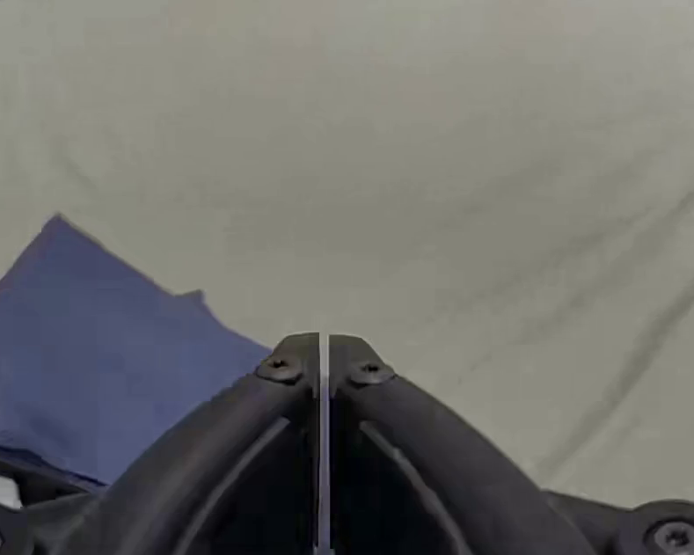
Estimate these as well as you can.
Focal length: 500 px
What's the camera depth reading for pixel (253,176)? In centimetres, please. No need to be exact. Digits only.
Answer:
38
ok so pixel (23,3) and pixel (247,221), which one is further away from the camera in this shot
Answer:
pixel (23,3)
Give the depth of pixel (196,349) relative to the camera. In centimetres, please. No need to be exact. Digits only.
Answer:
27
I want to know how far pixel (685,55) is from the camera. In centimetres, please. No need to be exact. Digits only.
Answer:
51
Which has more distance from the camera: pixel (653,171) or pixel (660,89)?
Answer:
pixel (660,89)
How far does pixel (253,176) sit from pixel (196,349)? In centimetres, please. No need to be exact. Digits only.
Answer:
16
